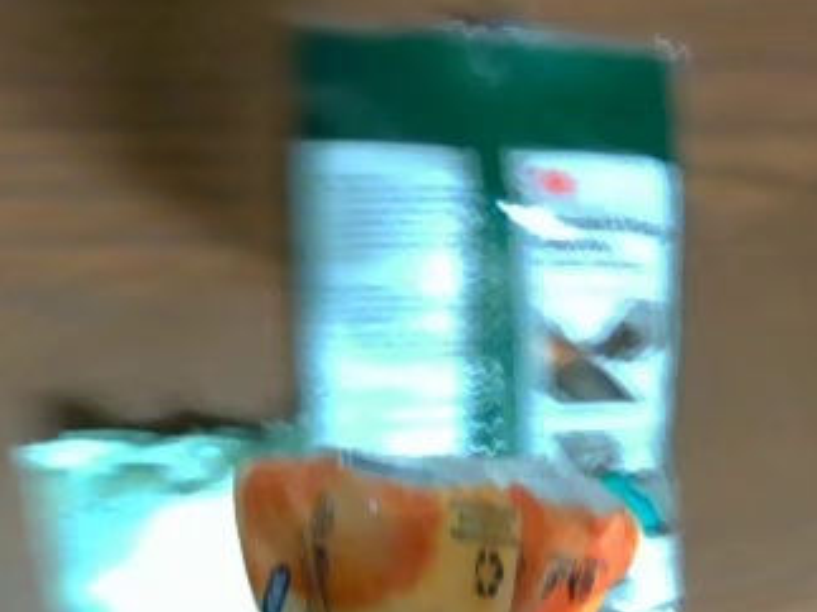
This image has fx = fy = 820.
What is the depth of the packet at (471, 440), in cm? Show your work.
Real size ≈ 13.1 cm
Edge pixels: (310, 441), (670, 439)
Size in pixels = √((670 - 310)² + (441 - 439)²) = 360 px
Distance = focal length × real size / size in pixels = 820 × 13.1 / 360 = 29.8 cm
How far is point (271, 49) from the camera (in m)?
0.269
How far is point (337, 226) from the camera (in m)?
0.269
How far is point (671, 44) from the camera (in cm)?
30.4
